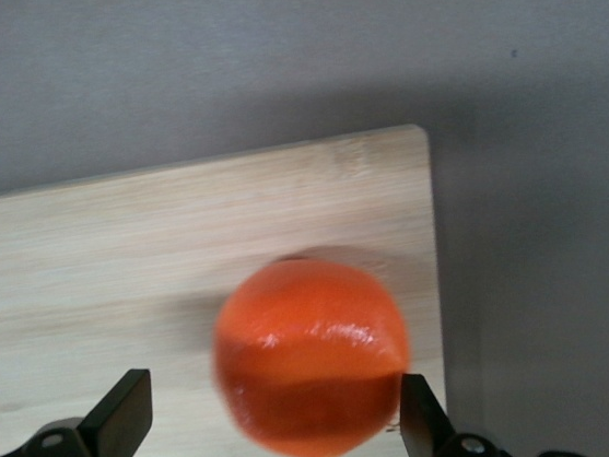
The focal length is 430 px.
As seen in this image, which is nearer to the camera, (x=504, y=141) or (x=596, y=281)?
(x=504, y=141)

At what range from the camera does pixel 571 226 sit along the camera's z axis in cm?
19.7

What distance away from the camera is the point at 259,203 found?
0.18 m

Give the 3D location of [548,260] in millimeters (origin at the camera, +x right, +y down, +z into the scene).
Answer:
(117, 16, 202)

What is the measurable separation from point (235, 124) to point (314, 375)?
109 mm

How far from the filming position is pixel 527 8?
0.555 ft

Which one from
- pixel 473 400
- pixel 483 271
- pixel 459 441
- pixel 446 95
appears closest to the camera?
pixel 459 441

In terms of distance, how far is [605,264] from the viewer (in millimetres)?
202

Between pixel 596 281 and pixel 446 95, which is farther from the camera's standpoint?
pixel 596 281

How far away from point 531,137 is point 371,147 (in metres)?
0.07

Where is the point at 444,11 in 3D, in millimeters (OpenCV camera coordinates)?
(56, -87, 170)

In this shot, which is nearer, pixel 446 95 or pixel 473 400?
pixel 446 95

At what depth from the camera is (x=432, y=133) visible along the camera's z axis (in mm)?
185

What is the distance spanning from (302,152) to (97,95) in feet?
0.30

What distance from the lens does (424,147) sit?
17.3 cm

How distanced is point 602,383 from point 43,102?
308 millimetres

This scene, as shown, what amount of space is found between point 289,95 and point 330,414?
12.7cm

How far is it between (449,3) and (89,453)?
0.20 meters

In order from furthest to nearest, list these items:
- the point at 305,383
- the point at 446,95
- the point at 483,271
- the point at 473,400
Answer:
the point at 473,400 → the point at 483,271 → the point at 446,95 → the point at 305,383

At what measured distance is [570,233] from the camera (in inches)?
7.79

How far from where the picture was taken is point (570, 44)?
0.17 meters

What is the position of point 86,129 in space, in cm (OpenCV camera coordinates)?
(-9.5, -4.3, 18.5)

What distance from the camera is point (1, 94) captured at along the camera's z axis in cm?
18.1
